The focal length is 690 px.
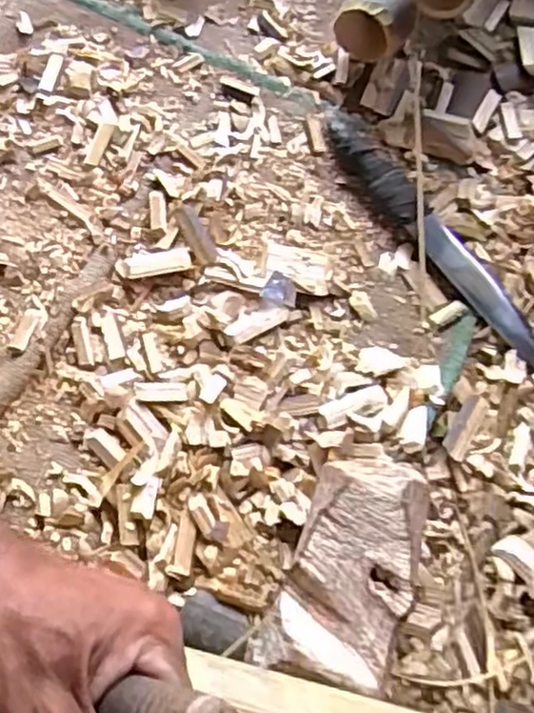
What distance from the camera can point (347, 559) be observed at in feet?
1.592

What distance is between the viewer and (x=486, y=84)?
2.185 ft

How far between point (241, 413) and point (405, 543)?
144mm

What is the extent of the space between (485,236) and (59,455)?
0.403m

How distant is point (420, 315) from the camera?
59.5 cm

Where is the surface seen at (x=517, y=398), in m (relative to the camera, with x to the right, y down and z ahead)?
(0.194, 0.028, 0.584)

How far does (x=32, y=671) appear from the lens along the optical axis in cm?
27.2

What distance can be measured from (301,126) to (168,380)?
268mm

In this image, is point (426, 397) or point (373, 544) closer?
point (373, 544)

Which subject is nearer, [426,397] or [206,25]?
[426,397]

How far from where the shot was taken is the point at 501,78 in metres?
0.676

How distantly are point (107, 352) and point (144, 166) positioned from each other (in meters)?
0.171

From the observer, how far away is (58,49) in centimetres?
59.7

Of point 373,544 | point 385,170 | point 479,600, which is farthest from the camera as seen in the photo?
point 385,170

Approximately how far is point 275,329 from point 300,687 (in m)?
0.246

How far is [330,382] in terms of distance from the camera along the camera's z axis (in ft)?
1.847

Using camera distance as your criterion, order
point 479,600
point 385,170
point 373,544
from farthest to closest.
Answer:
1. point 385,170
2. point 479,600
3. point 373,544

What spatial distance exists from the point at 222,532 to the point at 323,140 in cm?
34.5

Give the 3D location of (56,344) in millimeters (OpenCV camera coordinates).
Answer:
(-169, -10, 536)

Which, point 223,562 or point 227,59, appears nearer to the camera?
point 223,562

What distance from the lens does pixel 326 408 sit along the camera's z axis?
554 millimetres

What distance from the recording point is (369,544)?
19.08 inches

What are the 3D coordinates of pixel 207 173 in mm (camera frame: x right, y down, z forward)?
(-53, -162, 590)
